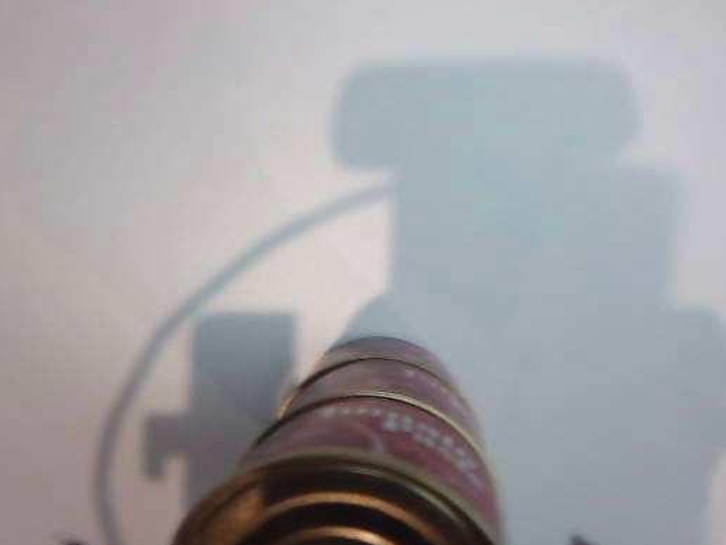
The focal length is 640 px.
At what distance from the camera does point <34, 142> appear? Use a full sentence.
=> Relative to the camera, point <34, 142> sits at a depth of 0.194 meters.
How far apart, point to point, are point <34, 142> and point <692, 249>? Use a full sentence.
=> The distance from point <34, 142> to point <692, 249> is 0.196 meters.
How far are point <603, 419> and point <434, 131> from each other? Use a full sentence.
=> From point <603, 419> to point <434, 131> it is 0.101 meters.
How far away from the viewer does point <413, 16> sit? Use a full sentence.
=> As far as I can tell, point <413, 16> is 0.188 meters from the camera.
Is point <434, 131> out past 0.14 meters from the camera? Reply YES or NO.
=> YES.
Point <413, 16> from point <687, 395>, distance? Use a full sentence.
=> In the real scene, point <413, 16> and point <687, 395> are separated by 0.139 meters, point to point.
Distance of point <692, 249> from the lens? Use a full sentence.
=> The camera is separated from point <692, 249> by 0.189 meters.
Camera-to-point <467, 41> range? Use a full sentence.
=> The estimated depth of point <467, 41> from the camera is 0.188 meters.
